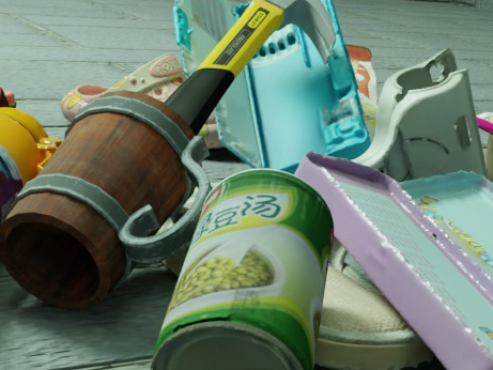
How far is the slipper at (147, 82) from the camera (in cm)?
92.7
